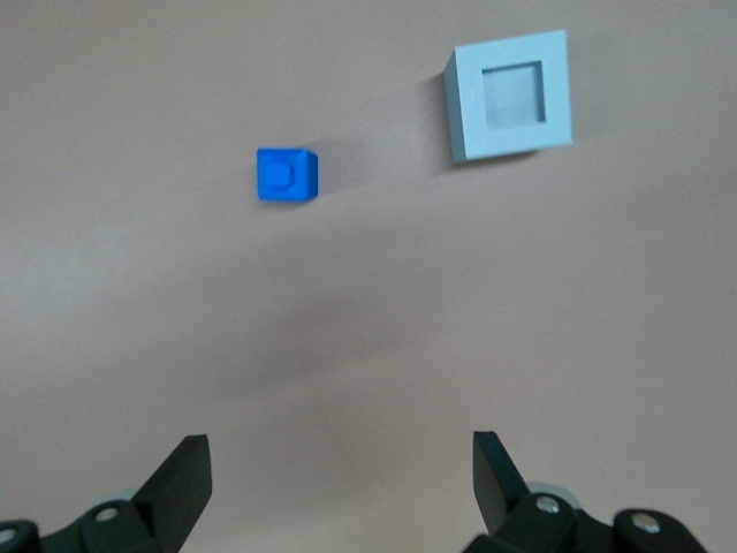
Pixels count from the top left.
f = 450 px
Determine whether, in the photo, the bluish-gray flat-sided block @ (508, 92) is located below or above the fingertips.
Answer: In the photo, the bluish-gray flat-sided block @ (508, 92) is above the fingertips.
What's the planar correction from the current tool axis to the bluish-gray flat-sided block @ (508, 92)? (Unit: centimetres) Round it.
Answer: Go 12 cm to the right and 18 cm up.
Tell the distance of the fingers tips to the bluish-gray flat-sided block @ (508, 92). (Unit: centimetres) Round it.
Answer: The gap is 33 cm.
